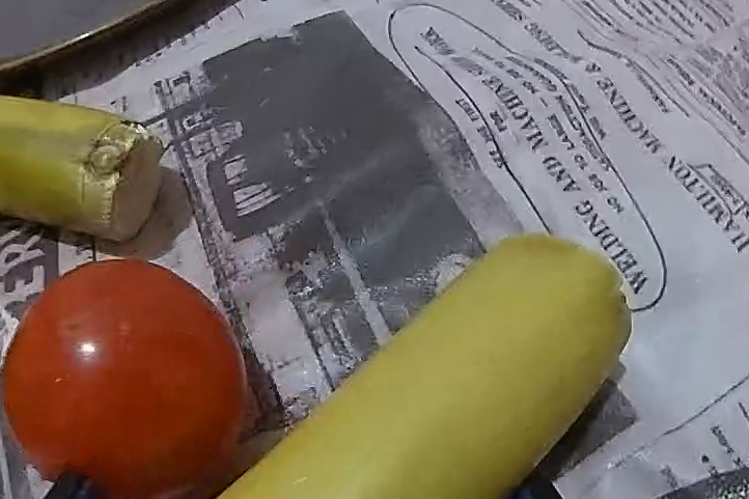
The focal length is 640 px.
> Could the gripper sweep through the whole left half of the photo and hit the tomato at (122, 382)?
yes
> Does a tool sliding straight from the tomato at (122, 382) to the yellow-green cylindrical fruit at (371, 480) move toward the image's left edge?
no
